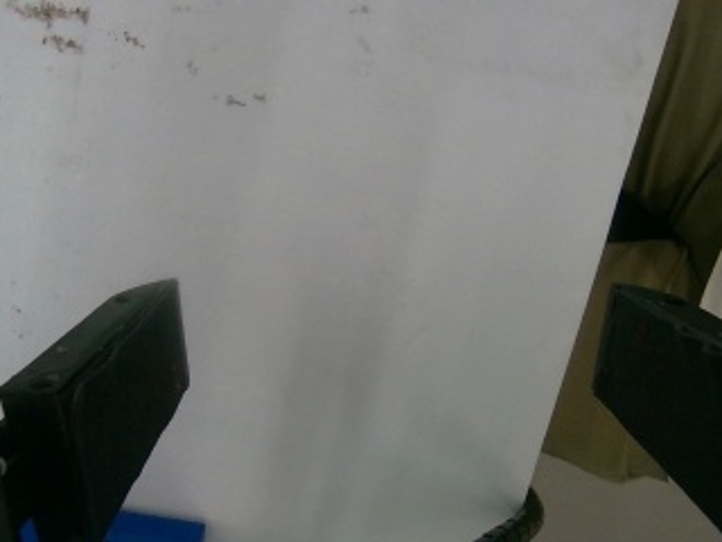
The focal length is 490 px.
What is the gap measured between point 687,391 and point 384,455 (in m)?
0.162

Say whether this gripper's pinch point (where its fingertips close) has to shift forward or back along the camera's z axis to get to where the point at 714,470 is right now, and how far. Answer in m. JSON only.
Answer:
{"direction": "back", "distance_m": 0.044}

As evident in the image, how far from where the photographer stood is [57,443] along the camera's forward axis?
5.9 centimetres

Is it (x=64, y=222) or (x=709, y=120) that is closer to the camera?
(x=64, y=222)

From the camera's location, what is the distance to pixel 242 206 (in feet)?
0.648

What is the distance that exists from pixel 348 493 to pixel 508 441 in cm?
7.5

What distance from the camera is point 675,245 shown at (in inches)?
14.58

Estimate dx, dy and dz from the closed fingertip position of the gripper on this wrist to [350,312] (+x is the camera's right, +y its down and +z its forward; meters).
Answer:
(-0.009, 0.010, 0.093)

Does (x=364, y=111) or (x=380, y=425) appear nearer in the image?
(x=364, y=111)

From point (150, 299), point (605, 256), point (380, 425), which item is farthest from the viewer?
point (605, 256)

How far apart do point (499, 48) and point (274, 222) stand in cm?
11.3

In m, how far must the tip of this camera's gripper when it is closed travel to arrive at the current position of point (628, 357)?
0.050

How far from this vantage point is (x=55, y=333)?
199 millimetres

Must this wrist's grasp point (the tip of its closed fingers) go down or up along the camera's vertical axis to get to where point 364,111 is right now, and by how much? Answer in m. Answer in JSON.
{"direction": "up", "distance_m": 0.071}

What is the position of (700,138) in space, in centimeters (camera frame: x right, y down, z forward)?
(22.0, -8.6, 32.4)

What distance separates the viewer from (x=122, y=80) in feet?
0.612

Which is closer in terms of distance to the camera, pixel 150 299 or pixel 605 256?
pixel 150 299

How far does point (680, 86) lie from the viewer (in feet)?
1.027

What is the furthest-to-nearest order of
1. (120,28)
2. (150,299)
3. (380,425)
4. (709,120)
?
(709,120), (380,425), (120,28), (150,299)

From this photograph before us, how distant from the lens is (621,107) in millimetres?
203

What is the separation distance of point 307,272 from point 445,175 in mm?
69

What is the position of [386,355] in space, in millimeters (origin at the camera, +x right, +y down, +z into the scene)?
(11, 36, 211)

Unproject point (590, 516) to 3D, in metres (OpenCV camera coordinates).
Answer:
(0.280, 0.300, 0.608)

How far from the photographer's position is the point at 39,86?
185 millimetres

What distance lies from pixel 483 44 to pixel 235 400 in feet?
0.587

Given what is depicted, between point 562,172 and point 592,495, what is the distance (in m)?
0.539

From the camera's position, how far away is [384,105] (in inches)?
7.71
